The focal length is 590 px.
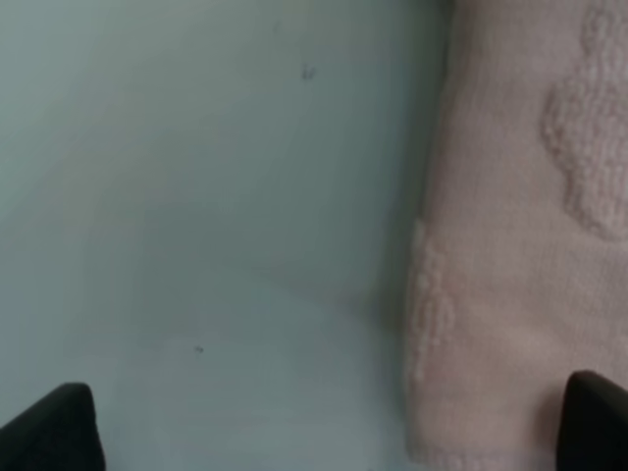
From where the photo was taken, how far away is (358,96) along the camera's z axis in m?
0.125

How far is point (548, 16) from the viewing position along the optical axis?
4.57 inches

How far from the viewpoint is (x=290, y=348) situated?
0.456ft

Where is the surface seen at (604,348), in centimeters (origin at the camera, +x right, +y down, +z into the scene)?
(6.4, 2.4, 13.0)

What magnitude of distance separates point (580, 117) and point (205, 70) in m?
0.078

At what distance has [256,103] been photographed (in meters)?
0.127

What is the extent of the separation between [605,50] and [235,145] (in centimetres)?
7.7

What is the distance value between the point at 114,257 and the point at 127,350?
2.3 cm

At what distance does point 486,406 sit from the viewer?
12.9cm

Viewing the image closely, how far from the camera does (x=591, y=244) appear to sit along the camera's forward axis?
0.125 metres

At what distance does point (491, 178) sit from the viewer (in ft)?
0.403

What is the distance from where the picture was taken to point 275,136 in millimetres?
129

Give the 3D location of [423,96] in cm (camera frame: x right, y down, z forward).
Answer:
(2.3, -3.0, 12.4)

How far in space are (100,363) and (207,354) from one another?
0.027 m

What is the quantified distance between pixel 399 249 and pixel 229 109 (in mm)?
48

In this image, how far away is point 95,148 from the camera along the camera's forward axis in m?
0.133

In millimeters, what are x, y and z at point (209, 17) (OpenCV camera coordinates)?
(-21, -47, 125)

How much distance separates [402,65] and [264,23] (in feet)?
0.099
